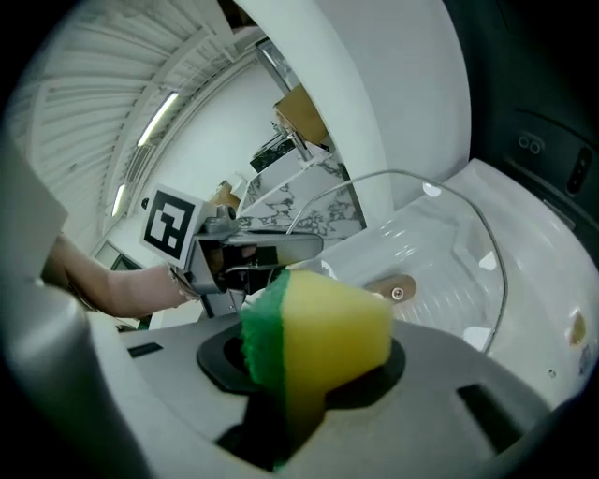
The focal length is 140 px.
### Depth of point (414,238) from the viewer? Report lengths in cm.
17.3

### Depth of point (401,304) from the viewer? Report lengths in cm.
16.4

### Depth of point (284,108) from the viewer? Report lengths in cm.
86.8

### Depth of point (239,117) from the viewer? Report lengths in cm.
249.2

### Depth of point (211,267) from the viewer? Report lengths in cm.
13.0

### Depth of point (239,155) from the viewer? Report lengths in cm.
308.3

